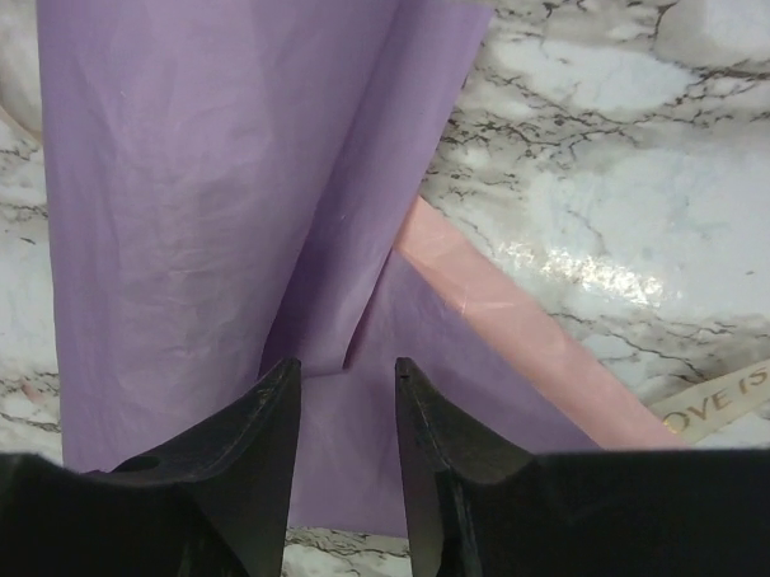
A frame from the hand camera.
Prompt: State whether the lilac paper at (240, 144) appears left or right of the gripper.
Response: Left

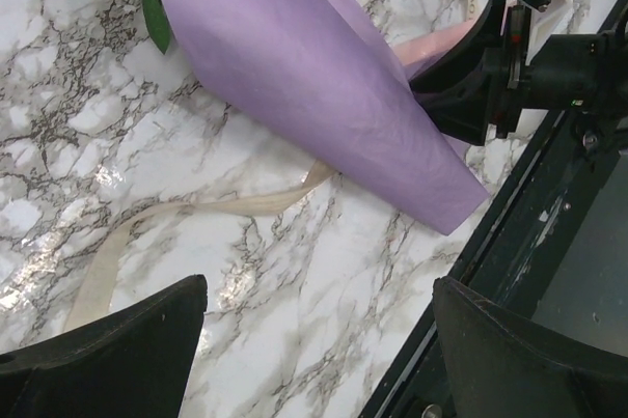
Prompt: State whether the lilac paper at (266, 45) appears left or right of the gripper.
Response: Left

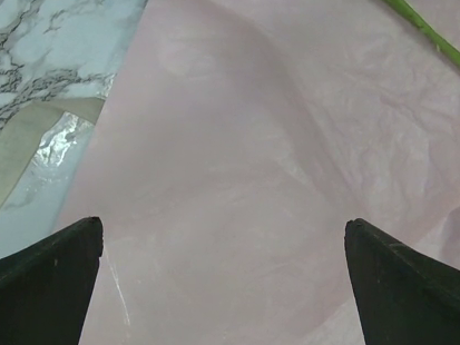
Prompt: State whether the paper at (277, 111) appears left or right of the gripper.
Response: Right

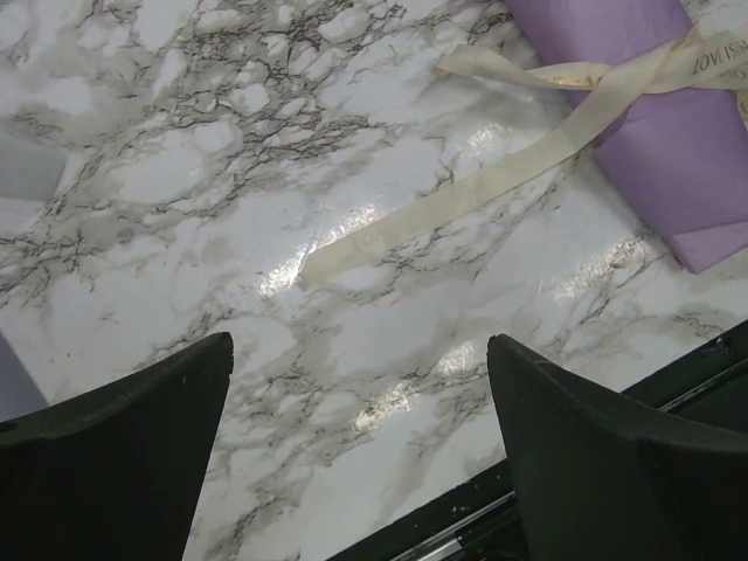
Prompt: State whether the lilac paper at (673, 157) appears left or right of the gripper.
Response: Right

